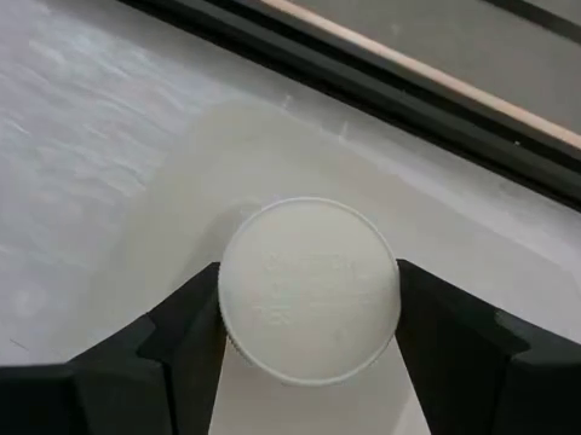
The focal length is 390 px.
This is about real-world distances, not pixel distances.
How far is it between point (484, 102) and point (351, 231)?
0.12 metres

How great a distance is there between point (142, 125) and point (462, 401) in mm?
165

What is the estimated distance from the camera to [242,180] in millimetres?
178

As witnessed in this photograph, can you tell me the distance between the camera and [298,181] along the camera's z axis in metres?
0.18

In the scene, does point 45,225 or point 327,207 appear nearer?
point 327,207

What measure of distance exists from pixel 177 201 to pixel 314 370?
105mm

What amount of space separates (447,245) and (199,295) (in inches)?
5.28

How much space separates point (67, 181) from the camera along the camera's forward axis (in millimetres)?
169

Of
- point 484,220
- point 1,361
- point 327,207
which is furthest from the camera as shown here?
point 484,220

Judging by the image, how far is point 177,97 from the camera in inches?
7.25

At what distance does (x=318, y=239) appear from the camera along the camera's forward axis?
0.11 meters

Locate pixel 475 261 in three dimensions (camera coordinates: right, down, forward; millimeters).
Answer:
(84, 20, 182)

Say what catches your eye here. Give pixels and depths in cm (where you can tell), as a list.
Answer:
- clear tray bin (256, 133)
- white-capped medicine bottle (309, 290): 10.4 cm

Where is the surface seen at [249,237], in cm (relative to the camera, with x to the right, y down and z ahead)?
(-1.1, 0.5, 10.4)

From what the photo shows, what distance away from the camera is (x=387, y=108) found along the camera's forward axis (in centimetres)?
19.2

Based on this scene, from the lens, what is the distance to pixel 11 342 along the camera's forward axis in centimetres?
15.3

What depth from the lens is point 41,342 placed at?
0.504 feet

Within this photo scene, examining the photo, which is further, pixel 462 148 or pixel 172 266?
pixel 462 148
